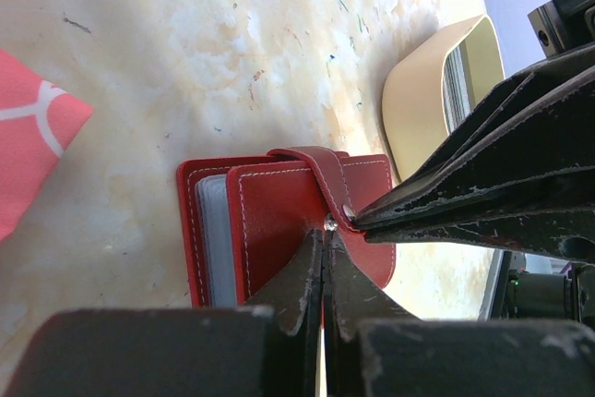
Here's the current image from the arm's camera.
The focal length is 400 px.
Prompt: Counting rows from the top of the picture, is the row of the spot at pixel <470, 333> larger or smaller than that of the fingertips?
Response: larger

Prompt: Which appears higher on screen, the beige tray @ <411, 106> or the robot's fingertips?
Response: the beige tray @ <411, 106>

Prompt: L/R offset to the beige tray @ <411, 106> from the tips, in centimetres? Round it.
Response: 5 centimetres to the right

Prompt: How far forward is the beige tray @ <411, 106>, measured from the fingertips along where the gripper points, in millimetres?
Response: 111 millimetres

